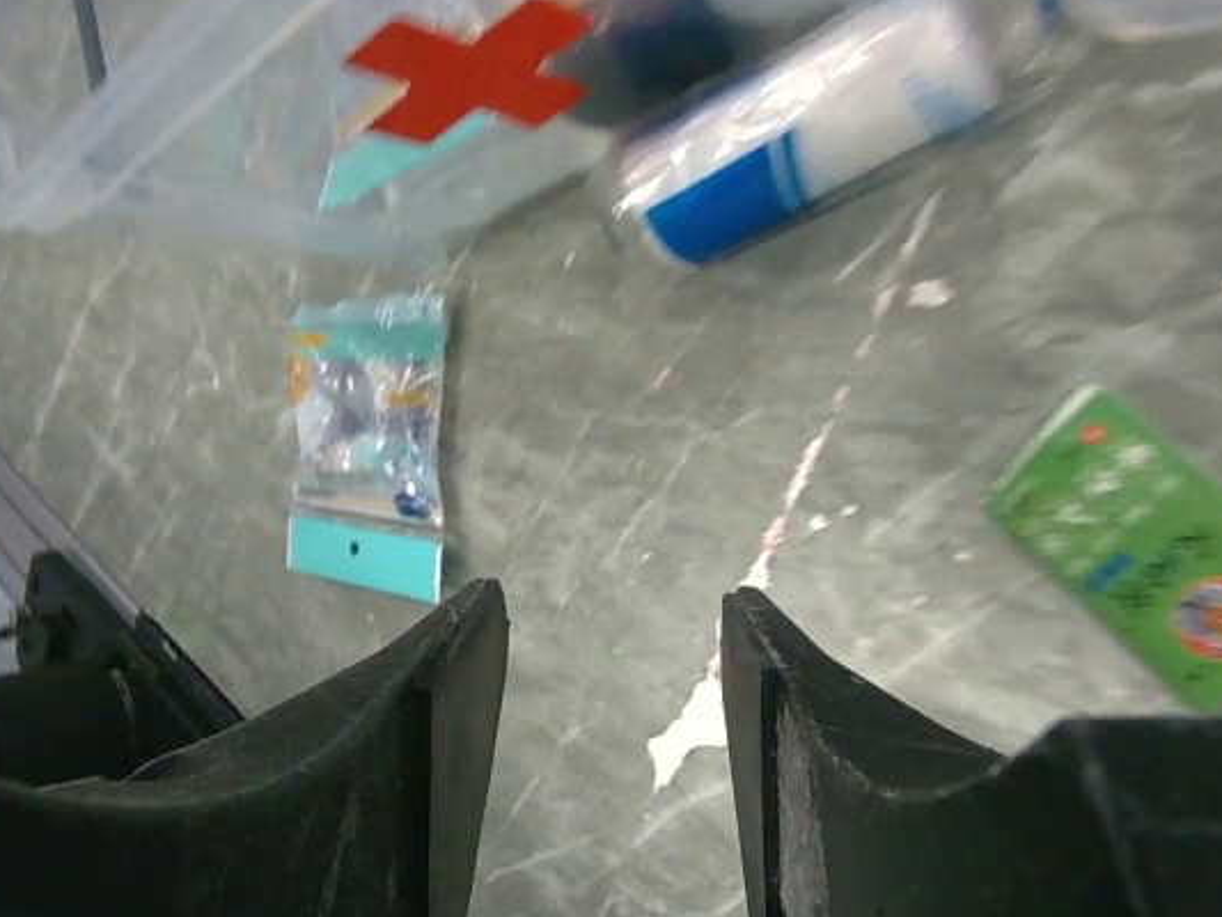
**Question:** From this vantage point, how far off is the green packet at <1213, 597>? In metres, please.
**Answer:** 0.160m

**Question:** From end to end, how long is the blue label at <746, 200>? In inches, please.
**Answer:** 1.4in

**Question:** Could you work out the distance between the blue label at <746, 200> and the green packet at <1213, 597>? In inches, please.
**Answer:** 4.8in

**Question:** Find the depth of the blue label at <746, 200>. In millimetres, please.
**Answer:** 202mm

